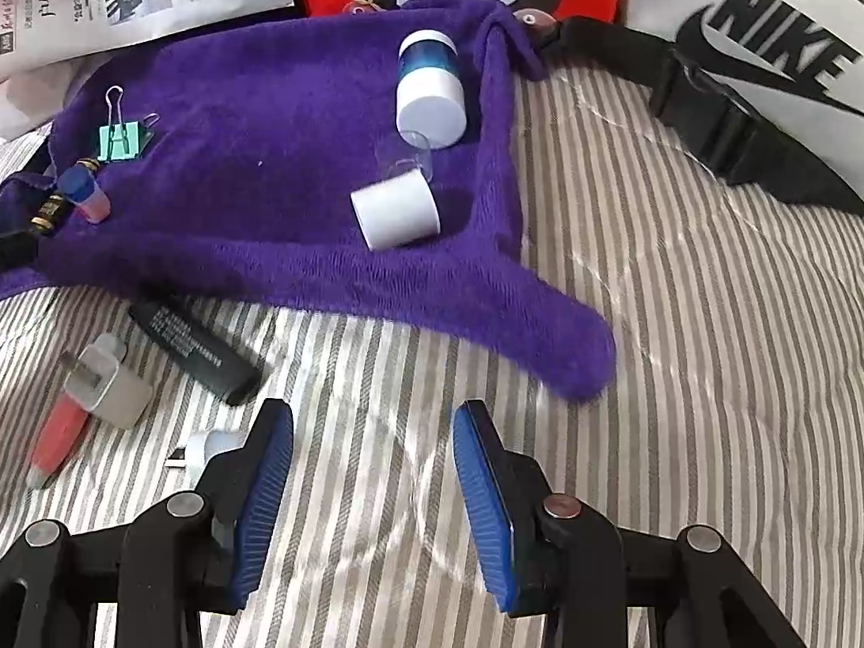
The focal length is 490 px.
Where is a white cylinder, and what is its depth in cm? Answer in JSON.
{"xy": [396, 213], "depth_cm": 19.7}
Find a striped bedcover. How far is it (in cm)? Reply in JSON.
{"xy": [760, 305], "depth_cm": 16.9}
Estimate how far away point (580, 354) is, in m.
0.158
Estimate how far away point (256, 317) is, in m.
0.215
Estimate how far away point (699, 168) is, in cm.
21.9
